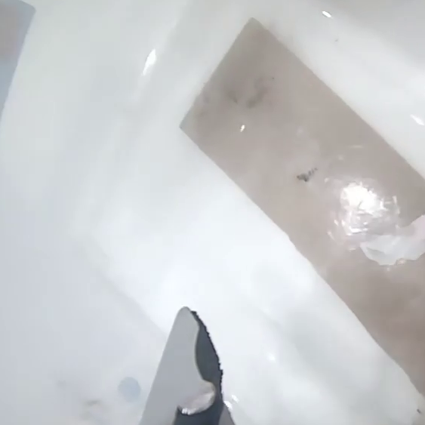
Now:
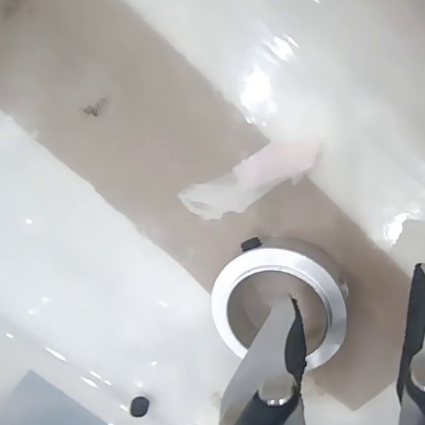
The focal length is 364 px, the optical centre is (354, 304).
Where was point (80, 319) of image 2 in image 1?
[245, 353]
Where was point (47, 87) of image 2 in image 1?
[270, 160]
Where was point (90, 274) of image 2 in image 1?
[266, 311]
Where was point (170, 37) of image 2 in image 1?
[376, 123]
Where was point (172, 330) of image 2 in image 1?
[326, 369]
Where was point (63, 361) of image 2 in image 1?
hidden
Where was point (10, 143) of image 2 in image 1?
[229, 201]
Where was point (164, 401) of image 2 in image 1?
out of view
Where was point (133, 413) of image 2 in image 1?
out of view
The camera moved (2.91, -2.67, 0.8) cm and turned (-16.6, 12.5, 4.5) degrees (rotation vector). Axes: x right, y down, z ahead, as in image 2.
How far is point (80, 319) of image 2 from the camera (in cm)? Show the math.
Same point in image 1: (245, 353)
Lens distortion: too large to triangulate
Depth ≈ 15.2 cm
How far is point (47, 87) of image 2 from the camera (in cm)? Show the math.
Same point in image 1: (270, 160)
Lens distortion: too large to triangulate
Depth ≈ 11.3 cm
